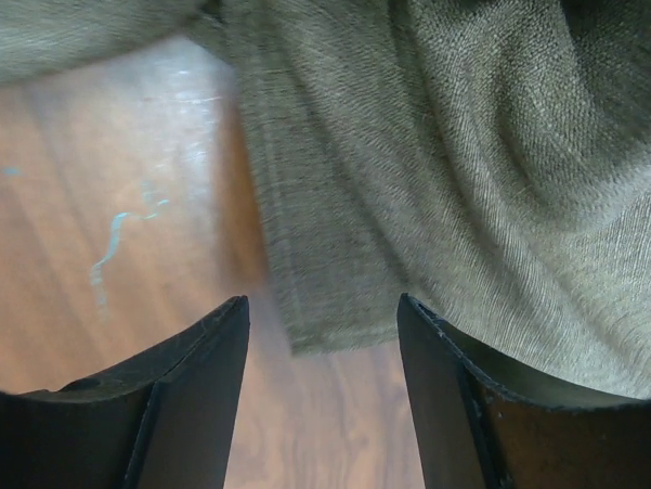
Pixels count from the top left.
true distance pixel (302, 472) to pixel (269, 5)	20.0 cm.
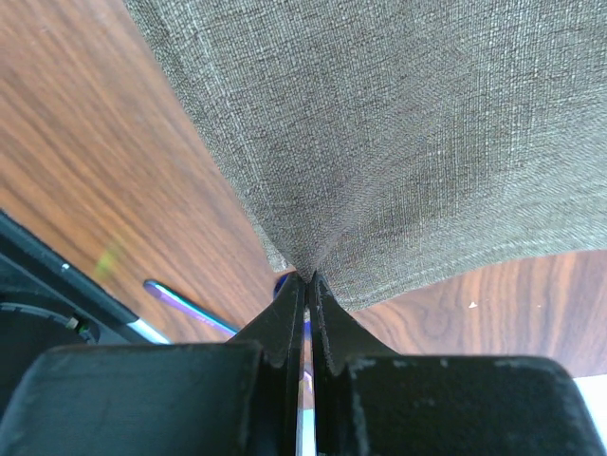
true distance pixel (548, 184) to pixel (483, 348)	16.0 cm.
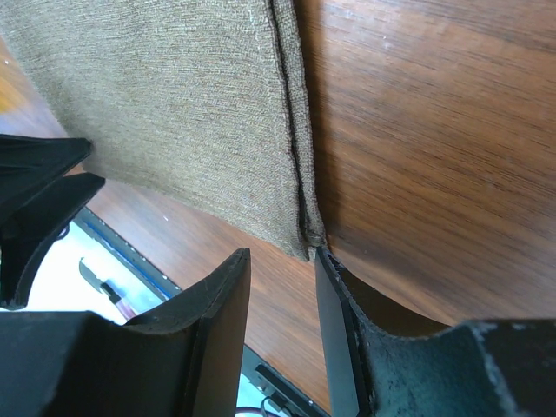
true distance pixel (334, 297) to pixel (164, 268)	36.0 cm.
